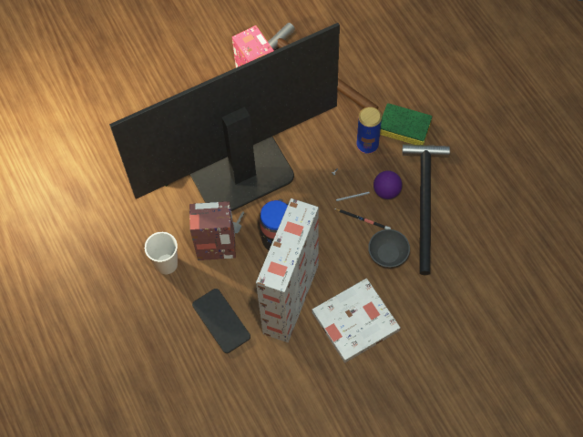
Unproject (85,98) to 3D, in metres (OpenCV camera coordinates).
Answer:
(-0.511, -0.297, 2.587)

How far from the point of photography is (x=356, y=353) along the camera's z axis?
226.7 centimetres

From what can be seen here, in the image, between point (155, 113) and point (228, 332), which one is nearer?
point (155, 113)

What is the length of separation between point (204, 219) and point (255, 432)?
0.467 metres

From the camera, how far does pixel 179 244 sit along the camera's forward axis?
94.87 inches

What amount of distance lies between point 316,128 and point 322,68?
0.952ft

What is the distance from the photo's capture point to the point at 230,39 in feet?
8.708

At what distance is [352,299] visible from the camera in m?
2.319

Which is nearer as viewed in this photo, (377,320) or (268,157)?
(377,320)

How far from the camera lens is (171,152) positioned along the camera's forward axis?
2.253m

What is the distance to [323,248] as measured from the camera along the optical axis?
2398mm

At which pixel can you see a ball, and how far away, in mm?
(387,185), 2394 mm

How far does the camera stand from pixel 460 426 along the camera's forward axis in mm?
2213

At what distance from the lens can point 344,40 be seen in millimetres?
2646

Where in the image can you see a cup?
[162,251]

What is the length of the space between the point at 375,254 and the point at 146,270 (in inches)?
20.65

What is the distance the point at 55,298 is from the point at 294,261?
62.7cm

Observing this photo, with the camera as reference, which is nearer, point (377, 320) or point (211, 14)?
point (377, 320)

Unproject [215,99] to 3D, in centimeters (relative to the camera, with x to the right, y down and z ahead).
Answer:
(-15.7, -24.6, 216.2)
